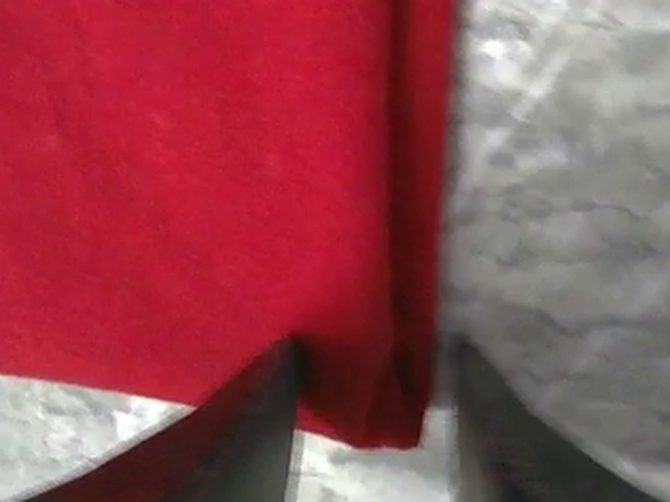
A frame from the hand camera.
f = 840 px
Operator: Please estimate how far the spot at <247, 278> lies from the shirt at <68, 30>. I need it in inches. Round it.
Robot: Close to 2 inches.
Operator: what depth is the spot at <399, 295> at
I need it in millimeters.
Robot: 141 millimeters or so.
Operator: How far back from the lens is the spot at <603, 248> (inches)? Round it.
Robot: It's roughly 5 inches from the lens.
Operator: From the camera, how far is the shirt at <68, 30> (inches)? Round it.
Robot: Estimated at 5 inches.
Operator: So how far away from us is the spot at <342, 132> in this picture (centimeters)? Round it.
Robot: I'd estimate 13 centimeters.
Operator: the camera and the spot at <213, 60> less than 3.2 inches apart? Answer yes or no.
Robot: no
